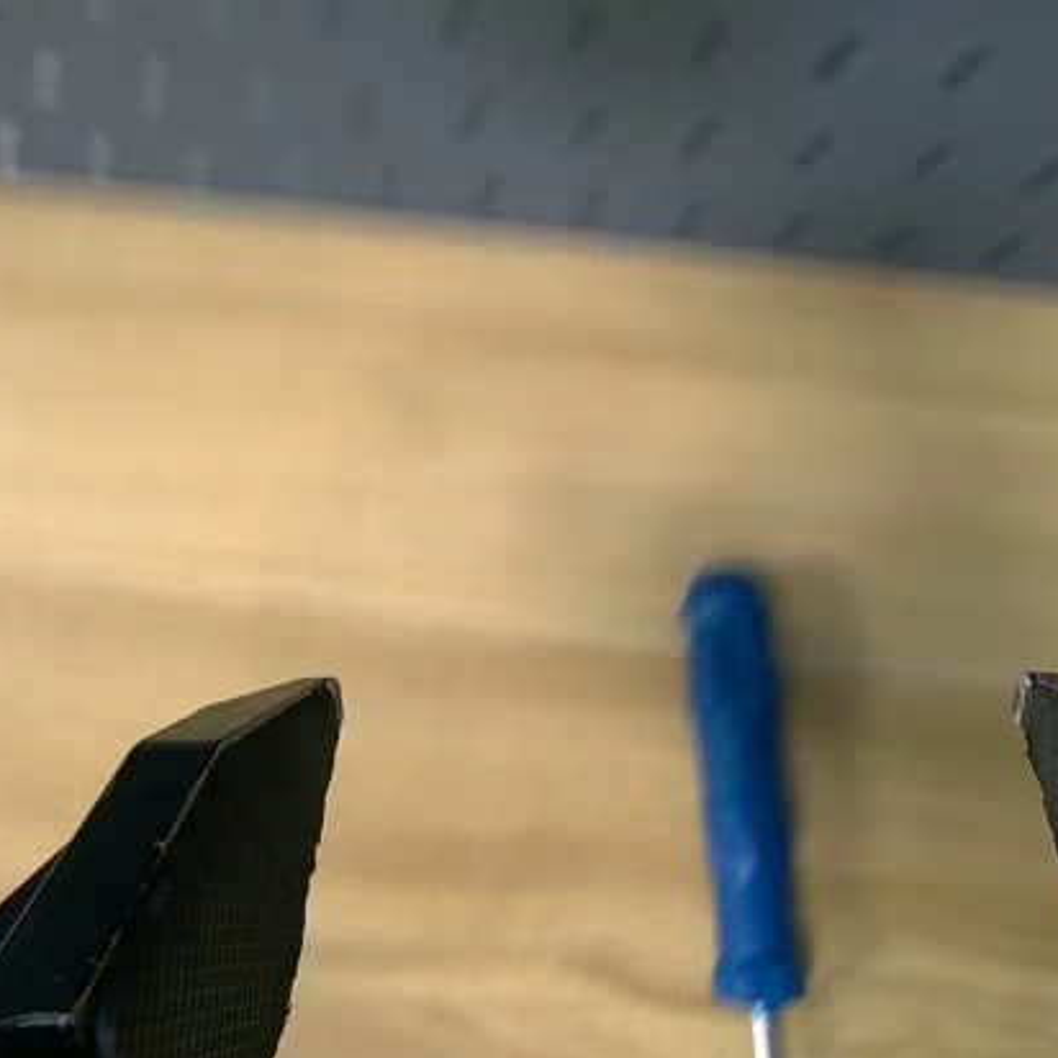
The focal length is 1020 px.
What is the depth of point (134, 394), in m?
0.238
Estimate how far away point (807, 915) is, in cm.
19.2
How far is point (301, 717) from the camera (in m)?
0.093
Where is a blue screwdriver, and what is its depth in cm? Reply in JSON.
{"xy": [743, 784], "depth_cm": 19.7}
